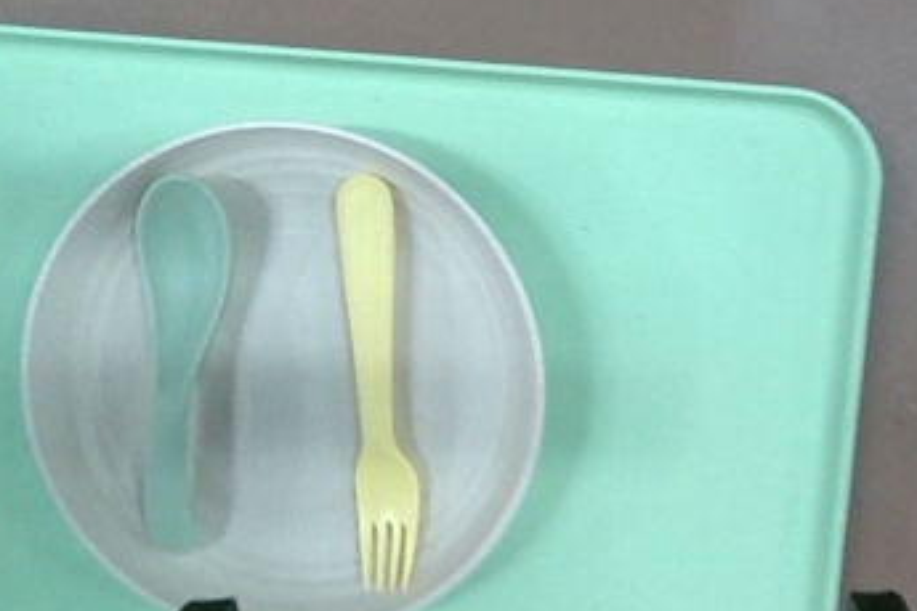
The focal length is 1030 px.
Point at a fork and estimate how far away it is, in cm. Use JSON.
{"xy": [386, 484], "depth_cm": 40.3}
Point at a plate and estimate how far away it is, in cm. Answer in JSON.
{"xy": [275, 405], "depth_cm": 40.6}
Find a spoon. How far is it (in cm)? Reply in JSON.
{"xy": [179, 219], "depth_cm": 38.5}
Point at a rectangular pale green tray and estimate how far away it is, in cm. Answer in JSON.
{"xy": [681, 221], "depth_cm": 39.8}
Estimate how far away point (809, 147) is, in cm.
39.4
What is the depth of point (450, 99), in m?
0.40
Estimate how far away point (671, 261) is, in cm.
40.0
